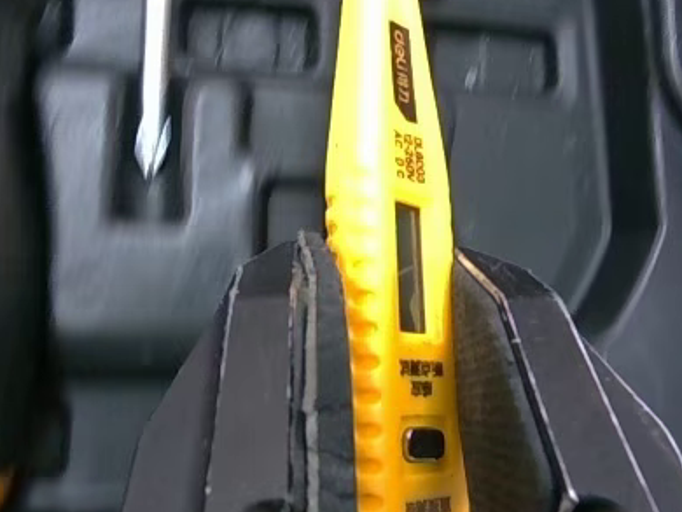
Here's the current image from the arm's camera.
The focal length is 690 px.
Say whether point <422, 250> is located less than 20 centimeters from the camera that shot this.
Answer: yes
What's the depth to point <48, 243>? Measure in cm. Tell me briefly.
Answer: In camera coordinates, point <48, 243> has a depth of 10.2 centimeters.
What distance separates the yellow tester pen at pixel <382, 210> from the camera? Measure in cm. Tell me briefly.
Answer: The yellow tester pen at pixel <382, 210> is at a depth of 9.1 centimeters.
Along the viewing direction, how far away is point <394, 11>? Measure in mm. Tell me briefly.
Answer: Point <394, 11> has a depth from the camera of 101 millimeters.
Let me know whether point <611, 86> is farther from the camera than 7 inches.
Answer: no
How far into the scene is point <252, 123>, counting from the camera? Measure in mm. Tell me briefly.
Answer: The distance between the lens and point <252, 123> is 116 millimeters.
